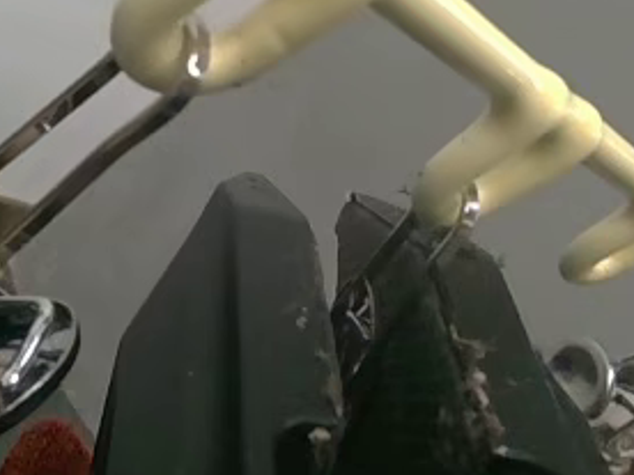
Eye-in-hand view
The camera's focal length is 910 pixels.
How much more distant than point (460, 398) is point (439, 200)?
By about 2.2 cm.

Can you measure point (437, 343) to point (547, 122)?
I get 2.9 cm.

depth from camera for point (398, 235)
About 8.6 cm from the camera.

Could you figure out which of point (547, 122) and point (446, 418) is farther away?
Point (547, 122).

